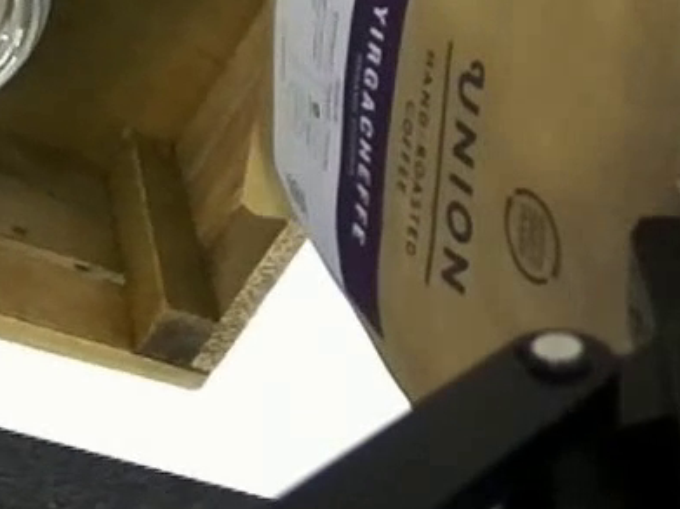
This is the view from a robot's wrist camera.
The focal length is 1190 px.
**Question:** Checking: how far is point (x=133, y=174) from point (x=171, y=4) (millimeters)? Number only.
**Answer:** 78

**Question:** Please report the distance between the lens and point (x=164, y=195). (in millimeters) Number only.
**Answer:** 533

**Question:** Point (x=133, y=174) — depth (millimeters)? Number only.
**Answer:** 545

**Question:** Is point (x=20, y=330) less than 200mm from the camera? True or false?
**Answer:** False.

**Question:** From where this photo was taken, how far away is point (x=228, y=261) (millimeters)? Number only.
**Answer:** 482

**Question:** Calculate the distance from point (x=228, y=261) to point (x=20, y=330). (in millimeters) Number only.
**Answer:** 81

